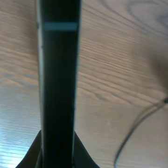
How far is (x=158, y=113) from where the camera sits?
446mm

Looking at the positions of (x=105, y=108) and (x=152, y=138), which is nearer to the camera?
(x=105, y=108)

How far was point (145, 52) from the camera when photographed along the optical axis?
0.43m

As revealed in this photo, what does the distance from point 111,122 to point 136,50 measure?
19.4 cm

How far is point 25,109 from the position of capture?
297mm

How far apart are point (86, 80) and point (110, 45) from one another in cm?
10.8

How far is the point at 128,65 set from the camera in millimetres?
405

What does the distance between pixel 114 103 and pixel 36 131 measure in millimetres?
197

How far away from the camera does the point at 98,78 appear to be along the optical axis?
36.8 cm

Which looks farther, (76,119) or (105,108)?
(105,108)

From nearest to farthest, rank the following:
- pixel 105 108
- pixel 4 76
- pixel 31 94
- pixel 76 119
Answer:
pixel 4 76
pixel 31 94
pixel 76 119
pixel 105 108

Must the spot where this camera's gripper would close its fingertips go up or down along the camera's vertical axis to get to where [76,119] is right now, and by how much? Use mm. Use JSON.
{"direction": "down", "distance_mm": 46}

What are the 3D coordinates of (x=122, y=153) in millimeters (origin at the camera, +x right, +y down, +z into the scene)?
(93, 173, 395)

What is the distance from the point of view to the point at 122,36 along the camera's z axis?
0.40m

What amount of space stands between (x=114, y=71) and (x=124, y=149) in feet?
0.65

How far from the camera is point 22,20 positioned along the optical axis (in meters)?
0.29

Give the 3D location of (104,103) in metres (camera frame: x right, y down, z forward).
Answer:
(0.047, 0.047, 0.375)

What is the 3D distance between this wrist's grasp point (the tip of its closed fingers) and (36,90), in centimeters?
22.9

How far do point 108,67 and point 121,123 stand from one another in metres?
0.14

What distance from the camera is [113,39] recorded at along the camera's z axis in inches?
15.23

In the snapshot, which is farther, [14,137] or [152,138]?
[152,138]

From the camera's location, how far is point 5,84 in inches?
11.05

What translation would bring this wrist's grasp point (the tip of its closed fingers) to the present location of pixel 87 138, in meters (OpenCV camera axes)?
(0.022, 0.092, 0.261)

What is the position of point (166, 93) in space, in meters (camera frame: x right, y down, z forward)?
(0.226, 0.028, 0.458)

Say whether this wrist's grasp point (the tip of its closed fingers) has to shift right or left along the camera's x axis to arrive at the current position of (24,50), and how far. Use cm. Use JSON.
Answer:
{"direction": "left", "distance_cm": 10.7}

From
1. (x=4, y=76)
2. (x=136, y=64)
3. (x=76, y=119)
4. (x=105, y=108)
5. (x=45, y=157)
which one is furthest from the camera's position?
(x=136, y=64)

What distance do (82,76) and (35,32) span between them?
0.14m
